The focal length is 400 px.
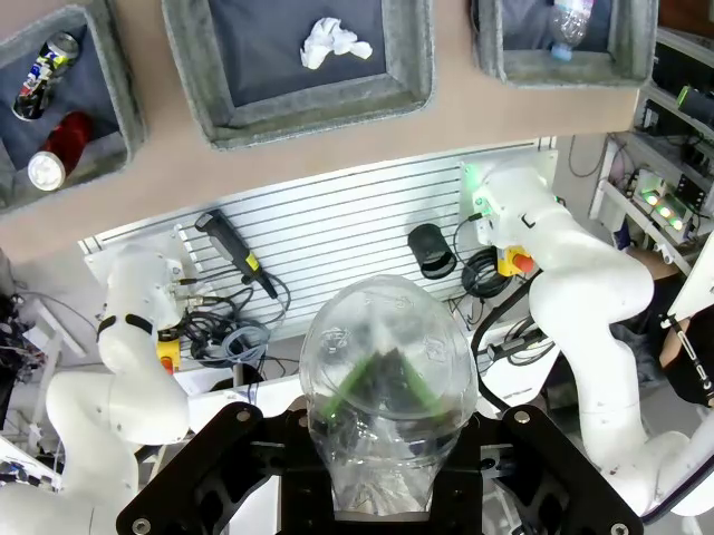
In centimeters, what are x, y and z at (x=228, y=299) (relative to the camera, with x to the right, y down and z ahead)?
(-29.8, 5.7, 86.4)

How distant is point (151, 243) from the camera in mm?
751

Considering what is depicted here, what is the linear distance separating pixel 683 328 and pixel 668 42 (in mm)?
1308

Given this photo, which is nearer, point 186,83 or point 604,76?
point 186,83

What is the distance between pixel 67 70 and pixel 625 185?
2.55 metres

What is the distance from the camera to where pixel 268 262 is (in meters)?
0.87

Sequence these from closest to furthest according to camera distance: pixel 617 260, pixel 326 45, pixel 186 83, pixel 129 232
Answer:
pixel 186 83, pixel 326 45, pixel 617 260, pixel 129 232

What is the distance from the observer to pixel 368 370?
0.10m

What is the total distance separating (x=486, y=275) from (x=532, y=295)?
0.42 m

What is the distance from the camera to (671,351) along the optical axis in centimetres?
165.3

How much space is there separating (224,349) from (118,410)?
457mm

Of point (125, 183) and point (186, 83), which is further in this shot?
point (125, 183)

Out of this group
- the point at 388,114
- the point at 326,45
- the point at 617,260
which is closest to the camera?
the point at 326,45

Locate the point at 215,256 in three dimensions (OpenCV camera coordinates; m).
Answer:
(-0.304, -0.035, 0.803)

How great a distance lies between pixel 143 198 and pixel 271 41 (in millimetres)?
300

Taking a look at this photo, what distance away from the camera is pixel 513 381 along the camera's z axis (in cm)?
130.0

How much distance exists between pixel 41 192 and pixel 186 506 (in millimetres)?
555

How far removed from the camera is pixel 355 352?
0.355ft

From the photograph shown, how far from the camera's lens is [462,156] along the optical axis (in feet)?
2.56

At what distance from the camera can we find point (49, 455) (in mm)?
2476

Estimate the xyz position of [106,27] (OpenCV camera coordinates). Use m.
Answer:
(-0.290, -0.280, 0.331)

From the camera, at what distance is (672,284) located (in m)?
1.71

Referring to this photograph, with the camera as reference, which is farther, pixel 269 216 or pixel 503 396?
pixel 503 396
